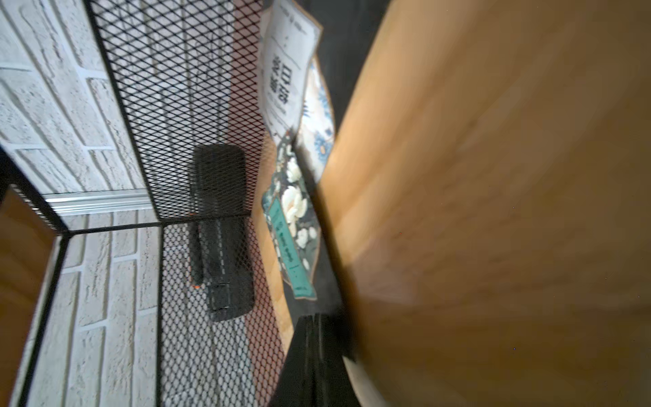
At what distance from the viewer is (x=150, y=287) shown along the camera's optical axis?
49.1 cm

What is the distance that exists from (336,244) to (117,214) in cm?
66.0

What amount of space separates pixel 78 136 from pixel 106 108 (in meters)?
0.084

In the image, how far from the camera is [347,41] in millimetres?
63

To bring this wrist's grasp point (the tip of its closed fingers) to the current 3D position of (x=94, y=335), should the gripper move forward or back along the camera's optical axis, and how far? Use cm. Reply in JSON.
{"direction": "forward", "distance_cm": 33.3}

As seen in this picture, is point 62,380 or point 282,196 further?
point 62,380

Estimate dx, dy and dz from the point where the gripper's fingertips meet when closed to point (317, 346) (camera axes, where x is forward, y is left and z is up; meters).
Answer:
(-0.015, 0.000, 0.003)

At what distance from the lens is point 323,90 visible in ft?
0.248

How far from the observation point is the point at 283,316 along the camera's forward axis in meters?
0.161

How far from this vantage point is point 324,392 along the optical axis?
63mm

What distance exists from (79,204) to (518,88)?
28.82 inches

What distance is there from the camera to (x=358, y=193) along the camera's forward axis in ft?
0.236

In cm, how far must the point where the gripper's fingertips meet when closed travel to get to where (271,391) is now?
27.4

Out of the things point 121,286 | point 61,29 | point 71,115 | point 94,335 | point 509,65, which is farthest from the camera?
point 121,286

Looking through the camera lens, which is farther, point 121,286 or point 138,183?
point 138,183

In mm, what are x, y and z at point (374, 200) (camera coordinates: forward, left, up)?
(66, -17, 0)

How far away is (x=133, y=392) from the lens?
41.2 cm

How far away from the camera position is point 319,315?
0.311 ft

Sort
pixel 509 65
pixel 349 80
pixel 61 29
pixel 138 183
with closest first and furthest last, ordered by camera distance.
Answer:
1. pixel 509 65
2. pixel 349 80
3. pixel 61 29
4. pixel 138 183

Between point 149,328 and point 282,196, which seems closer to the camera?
point 282,196

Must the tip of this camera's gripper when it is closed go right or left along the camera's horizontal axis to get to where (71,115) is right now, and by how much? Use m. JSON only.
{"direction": "left", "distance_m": 0.404}

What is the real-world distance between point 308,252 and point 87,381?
1.871 ft

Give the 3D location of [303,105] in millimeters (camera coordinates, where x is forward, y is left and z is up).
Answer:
(88, 5, 34)

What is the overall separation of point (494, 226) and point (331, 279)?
59 millimetres

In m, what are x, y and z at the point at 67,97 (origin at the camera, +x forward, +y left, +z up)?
(0.354, 0.386, 0.149)

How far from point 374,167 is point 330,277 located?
1.80 inches

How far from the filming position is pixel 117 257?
1.630 ft
